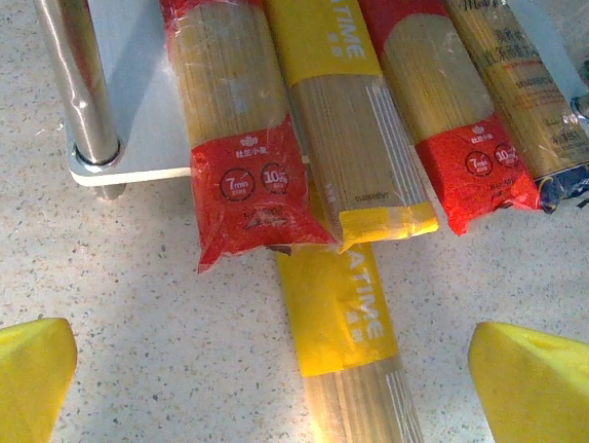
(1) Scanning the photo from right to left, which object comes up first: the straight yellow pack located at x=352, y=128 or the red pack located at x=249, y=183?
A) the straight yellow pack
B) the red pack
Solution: A
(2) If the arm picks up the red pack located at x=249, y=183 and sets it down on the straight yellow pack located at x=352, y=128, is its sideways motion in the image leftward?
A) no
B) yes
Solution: A
